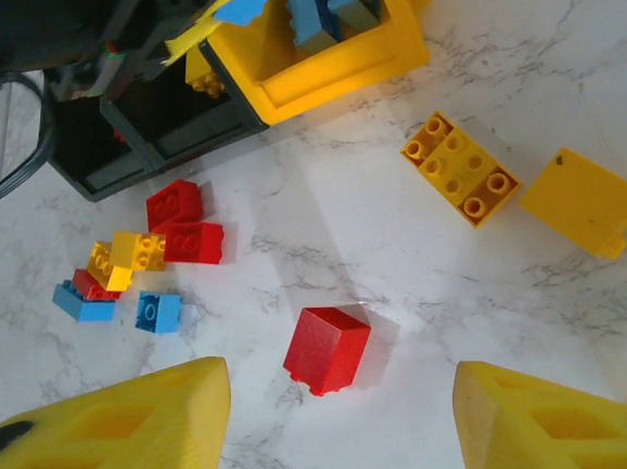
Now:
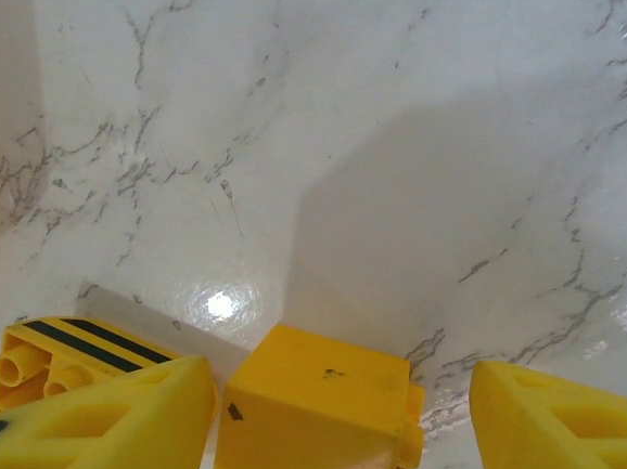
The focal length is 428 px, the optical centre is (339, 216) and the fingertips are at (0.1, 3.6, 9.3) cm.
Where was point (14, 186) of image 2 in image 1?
[458, 58]
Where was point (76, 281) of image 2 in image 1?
[464, 112]
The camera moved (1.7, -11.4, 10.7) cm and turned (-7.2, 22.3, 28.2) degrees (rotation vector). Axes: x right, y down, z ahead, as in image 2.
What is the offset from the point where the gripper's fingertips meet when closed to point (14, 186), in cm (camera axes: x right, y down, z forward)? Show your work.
Same point in image 1: (458, 58)
Lens distortion: small
Without the rotation = (458, 58) rotated by (7.2, -22.3, -28.2) degrees = (188, -5)
Shift in y = -5 - 186 = -191 px
Pixels from centre = -5 - 216 = -221 px
Depth = (focal length · move down - pixels from centre · move ahead) / shift = (428 · (-11.4) - (-221) · 10.7) / (-191) = (-4879.2 - (-2364.7)) / (-191) = -2514.5 / (-191) = 13.2 cm
Right of the camera = (x - centre x) · depth / focal length = (14 - 339) · 13.2 / 428 = -10.0 cm
Down from the camera = (y - centre y) · depth / focal length = (186 - 216) · 13.2 / 428 = -0.9 cm
From the fingertips = (right, down, depth) - fingertips = (-10.0, -0.9, 13.2) - (0.1, 3.6, 9.3) = (-10.1, -4.5, 3.9) cm
If I closed now, would that point be between the fingertips? no
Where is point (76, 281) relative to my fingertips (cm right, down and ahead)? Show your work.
Same point in image 1: (464, 112)
Lens distortion: small
Without the rotation = (464, 112) rotated by (7.2, -22.3, -28.2) degrees = (223, 48)
Shift in y = 48 - 281 = -233 px
Pixels from centre = 48 - 216 = -168 px
Depth = (focal length · move down - pixels from centre · move ahead) / shift = (428 · (-11.4) - (-168) · 10.7) / (-233) = (-4879.2 - (-1797.6)) / (-233) = -3081.6 / (-233) = 13.2 cm
Right of the camera = (x - centre x) · depth / focal length = (76 - 339) · 13.2 / 428 = -8.1 cm
Down from the camera = (y - centre y) · depth / focal length = (281 - 216) · 13.2 / 428 = 2.0 cm
From the fingertips = (right, down, depth) - fingertips = (-8.1, 2.0, 13.2) - (0.1, 3.6, 9.3) = (-8.2, -1.6, 3.9) cm
If I closed now, would that point be between the fingertips? no
